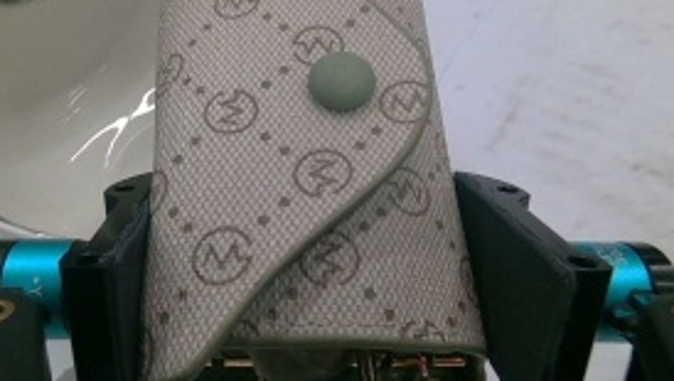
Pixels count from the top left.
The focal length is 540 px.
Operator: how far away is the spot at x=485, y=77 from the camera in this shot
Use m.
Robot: About 0.273 meters.
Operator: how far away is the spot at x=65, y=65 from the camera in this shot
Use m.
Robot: About 0.210 meters.
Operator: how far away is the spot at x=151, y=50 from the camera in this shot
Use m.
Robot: About 0.230 meters.
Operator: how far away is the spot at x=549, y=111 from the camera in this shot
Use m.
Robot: About 0.263 meters.
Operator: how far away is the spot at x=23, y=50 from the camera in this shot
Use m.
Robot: About 0.183 meters.
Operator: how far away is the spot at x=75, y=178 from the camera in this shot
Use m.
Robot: About 0.210 meters.
